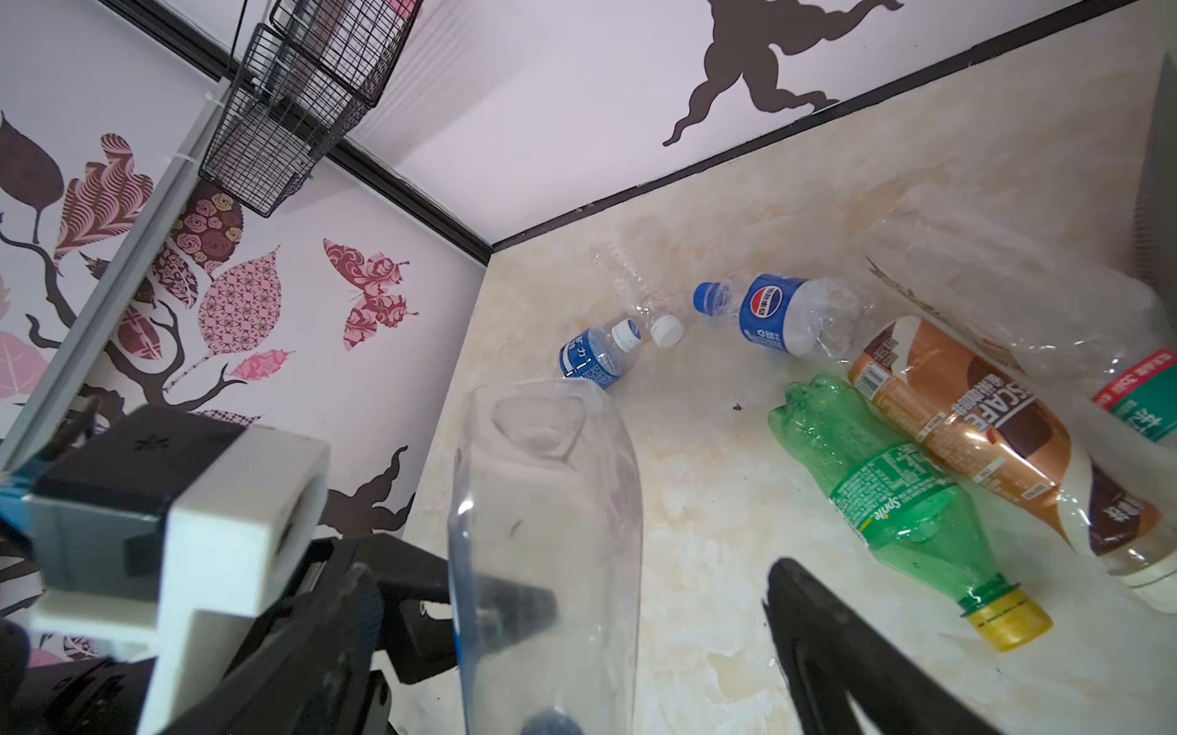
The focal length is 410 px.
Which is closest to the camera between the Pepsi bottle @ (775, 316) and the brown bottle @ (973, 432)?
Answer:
the brown bottle
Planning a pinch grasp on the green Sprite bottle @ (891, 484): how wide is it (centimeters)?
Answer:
around 6.0cm
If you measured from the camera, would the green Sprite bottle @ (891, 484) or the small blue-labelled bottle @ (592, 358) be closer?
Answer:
the green Sprite bottle
